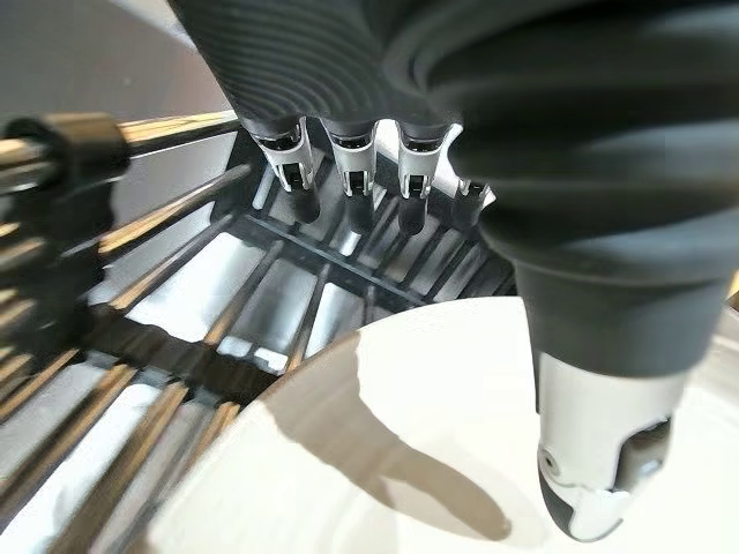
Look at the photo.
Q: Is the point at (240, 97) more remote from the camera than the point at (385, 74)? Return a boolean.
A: True
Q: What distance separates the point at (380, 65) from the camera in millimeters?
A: Approx. 64 mm
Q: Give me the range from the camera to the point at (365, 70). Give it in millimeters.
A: Approx. 67 mm
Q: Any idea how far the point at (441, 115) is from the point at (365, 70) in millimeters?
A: Approx. 17 mm
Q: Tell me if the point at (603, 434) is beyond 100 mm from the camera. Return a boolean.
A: False
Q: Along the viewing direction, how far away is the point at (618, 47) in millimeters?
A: Approx. 40 mm
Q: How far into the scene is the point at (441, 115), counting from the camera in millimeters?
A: Approx. 65 mm
